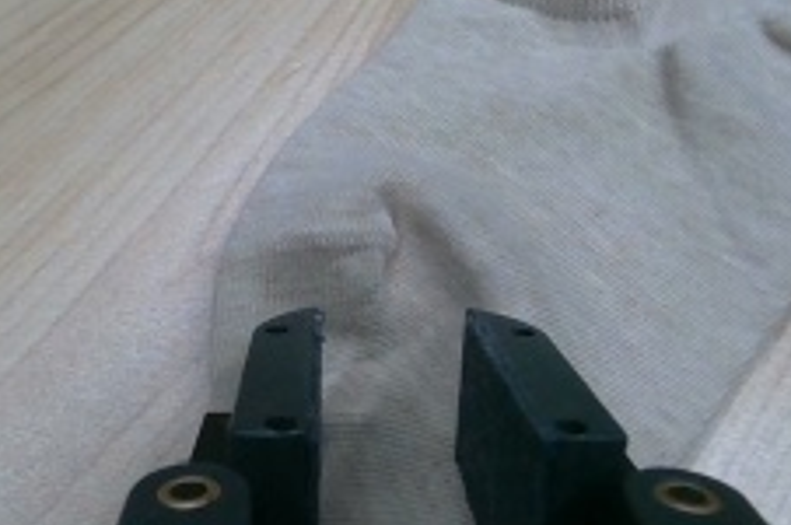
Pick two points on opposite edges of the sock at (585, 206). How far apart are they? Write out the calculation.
Real size ≈ 8.1 cm
Endpoints: (401, 28), (748, 363)
Size in pixels = √((748 - 401)² + (363 - 28)²) = 482 px
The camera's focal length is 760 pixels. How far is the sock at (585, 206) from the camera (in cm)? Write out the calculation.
Depth = focal length × real size / size in pixels = 760 × 8.1 / 482 = 12.8 cm
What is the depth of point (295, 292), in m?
0.107
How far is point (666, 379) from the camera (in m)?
0.105
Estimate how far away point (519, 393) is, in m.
0.076
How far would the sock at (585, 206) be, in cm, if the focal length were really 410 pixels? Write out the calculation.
Depth = focal length × real size / size in pixels = 410 × 8.1 / 482 = 6.9 cm
